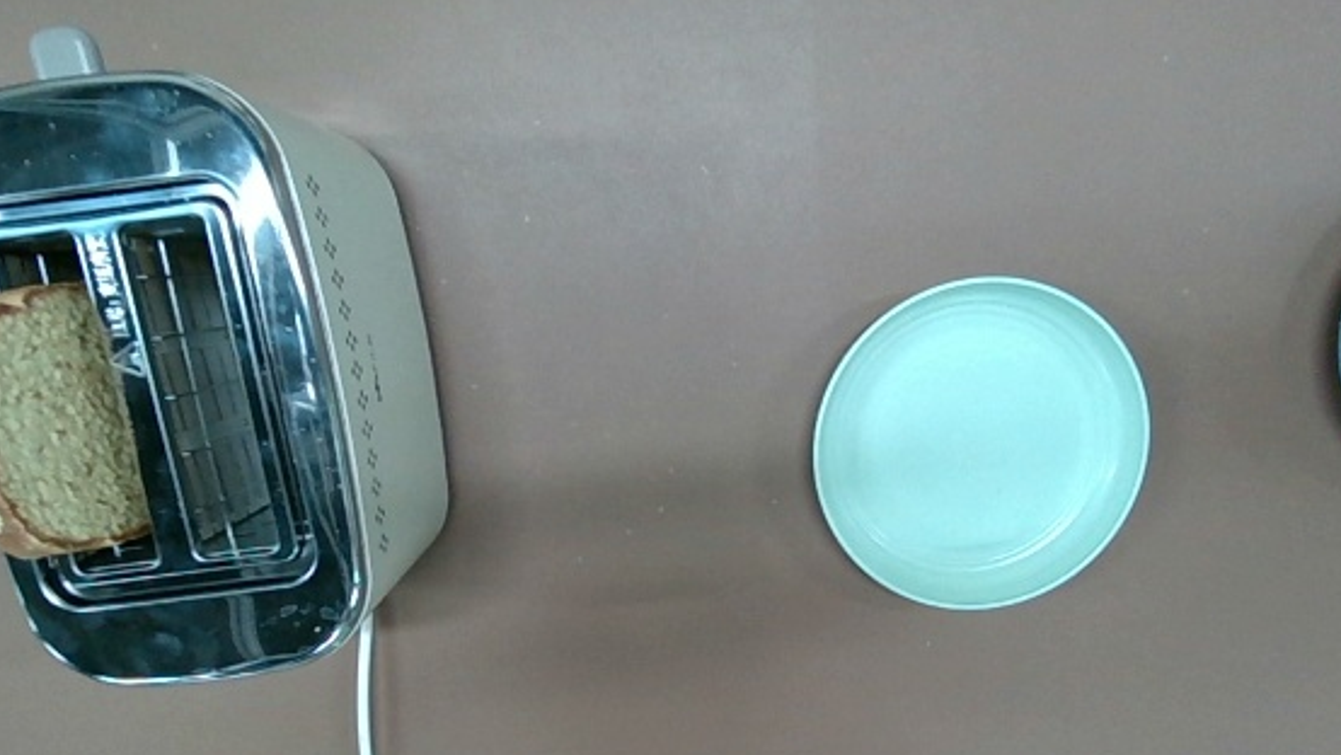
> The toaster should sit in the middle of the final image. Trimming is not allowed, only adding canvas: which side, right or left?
left
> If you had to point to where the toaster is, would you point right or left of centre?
left
